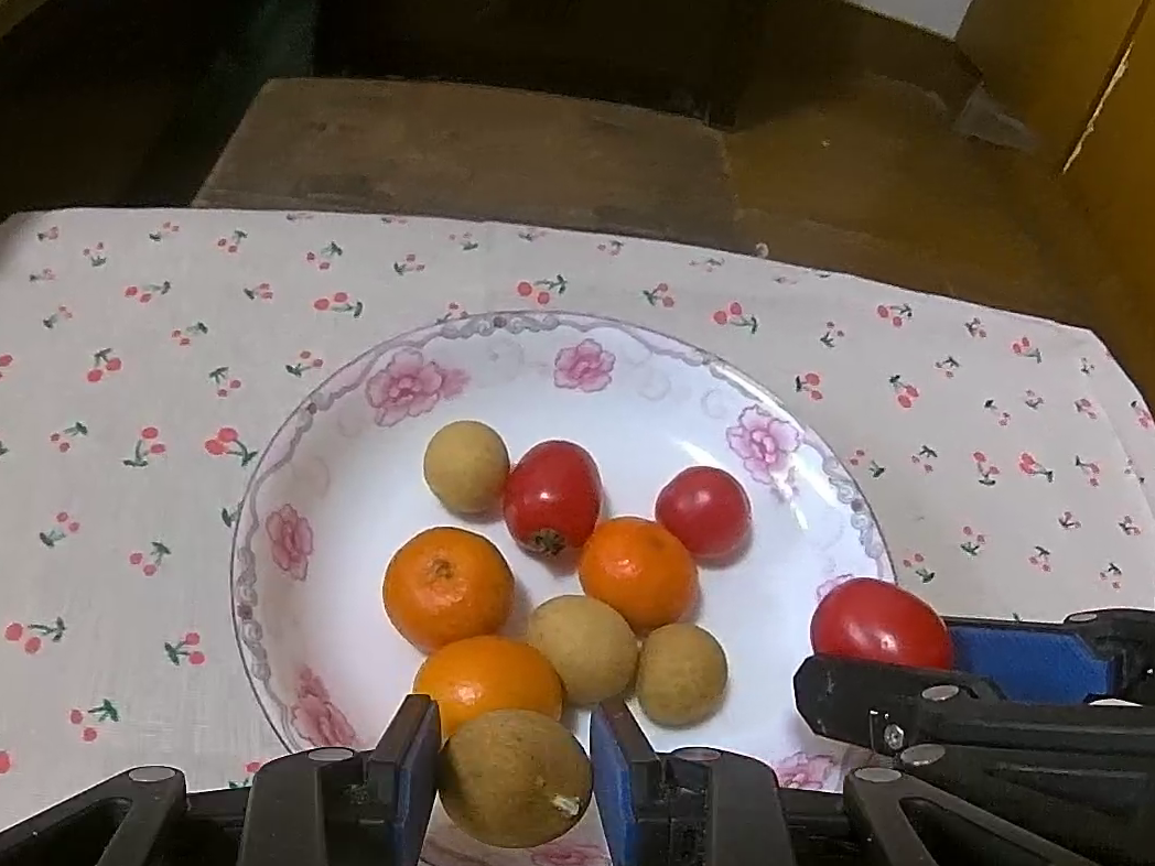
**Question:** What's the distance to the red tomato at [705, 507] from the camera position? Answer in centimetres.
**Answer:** 24.0 cm.

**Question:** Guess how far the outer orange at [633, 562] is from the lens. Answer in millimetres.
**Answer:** 223 mm.

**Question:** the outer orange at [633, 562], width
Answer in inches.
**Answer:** 1.4 in.

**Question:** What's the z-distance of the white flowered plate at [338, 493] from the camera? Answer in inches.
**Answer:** 9.4 in.

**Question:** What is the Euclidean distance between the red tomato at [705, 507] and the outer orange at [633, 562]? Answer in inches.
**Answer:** 1.3 in.

